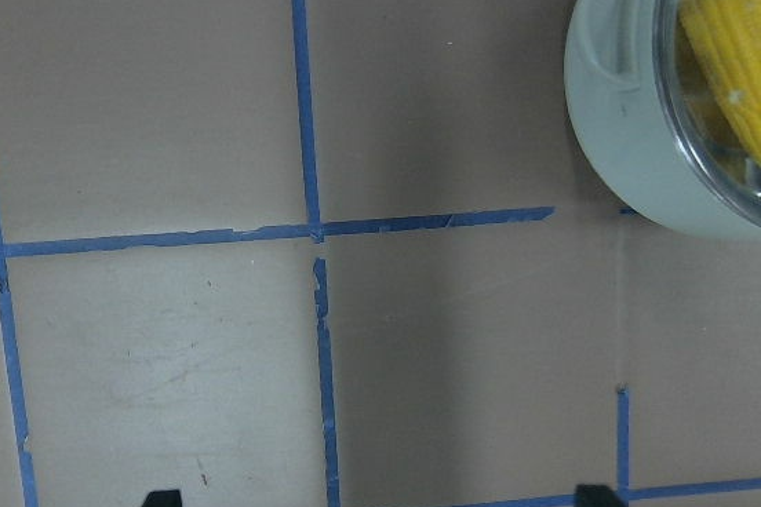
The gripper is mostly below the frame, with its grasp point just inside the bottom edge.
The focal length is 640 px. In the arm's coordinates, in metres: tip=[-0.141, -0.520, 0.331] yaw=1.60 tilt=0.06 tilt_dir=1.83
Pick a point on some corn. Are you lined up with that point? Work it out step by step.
Corn: at (720, 8)
Going straight down, the gripper lands at: (319, 305)
Gap right in the picture ≈ 0.245 m
Gap up in the picture ≈ 0.189 m
Picture right, in the arm's axes = (cos(yaw), sin(yaw)) = (cos(1.60), sin(1.60)) = (-0.029, 1.000)
Picture up, in the arm's axes = (-sin(yaw), cos(yaw)) = (-1.000, -0.029)
Move = gap right × picture right + gap up × picture up = 0.245 × (-0.029, 1.000) + 0.189 × (-1.000, -0.029) = (-0.196, 0.240) m
New position = tip + move = (-0.141, -0.520) + (-0.196, 0.240) = (-0.337, -0.280) m
Distance to move = √((-0.196)² + 0.240²) = 0.310 m
Lined up (within 0.02 m)? 0.310 ≥ 0.02, so no
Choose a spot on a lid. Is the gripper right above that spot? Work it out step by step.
Lid: at (707, 33)
Going straight down, the gripper lands at: (319, 305)
Gap right in the picture ≈ 0.244 m
Gap up in the picture ≈ 0.177 m
Picture right, in the arm's axes = (cos(yaw), sin(yaw)) = (cos(1.60), sin(1.60)) = (-0.029, 1.000)
Picture up, in the arm's axes = (-sin(yaw), cos(yaw)) = (-1.000, -0.029)
Move = gap right × picture right + gap up × picture up = 0.244 × (-0.029, 1.000) + 0.177 × (-1.000, -0.029) = (-0.184, 0.239) m
New position = tip + move = (-0.141, -0.520) + (-0.184, 0.239) = (-0.325, -0.281) m
Distance to move = √((-0.184)² + 0.239²) = 0.302 m
Lined up (within 0.02 m)? 0.302 ≥ 0.02, so no
